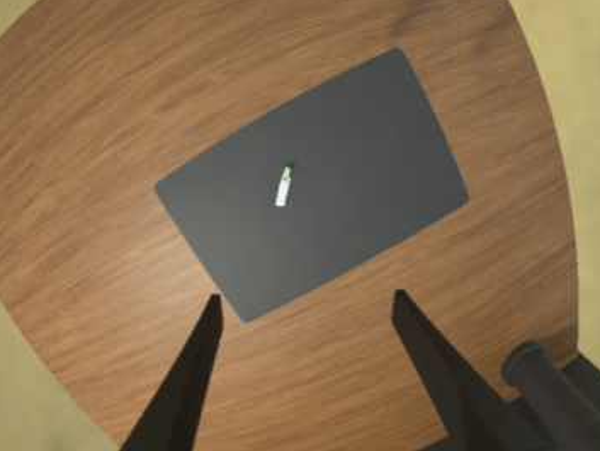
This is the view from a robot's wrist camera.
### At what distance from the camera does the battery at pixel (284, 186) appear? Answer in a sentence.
The camera is separated from the battery at pixel (284, 186) by 37.8 centimetres.

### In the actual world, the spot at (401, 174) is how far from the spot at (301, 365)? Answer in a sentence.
The distance from the spot at (401, 174) to the spot at (301, 365) is 29.0 centimetres.

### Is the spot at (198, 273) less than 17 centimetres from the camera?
nope

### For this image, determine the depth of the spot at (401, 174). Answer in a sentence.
From the viewpoint of this photo, the spot at (401, 174) is 39.1 centimetres away.

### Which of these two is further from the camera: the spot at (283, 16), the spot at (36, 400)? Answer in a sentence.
Between the spot at (283, 16) and the spot at (36, 400), the greater distance from the camera belongs to the spot at (36, 400).

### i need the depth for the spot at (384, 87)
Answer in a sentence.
The camera sees the spot at (384, 87) at a depth of 36.3 centimetres.

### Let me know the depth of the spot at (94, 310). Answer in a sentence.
From the viewpoint of this photo, the spot at (94, 310) is 41.9 centimetres away.

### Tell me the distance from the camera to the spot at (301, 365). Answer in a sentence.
The estimated depth of the spot at (301, 365) from the camera is 45.5 centimetres.

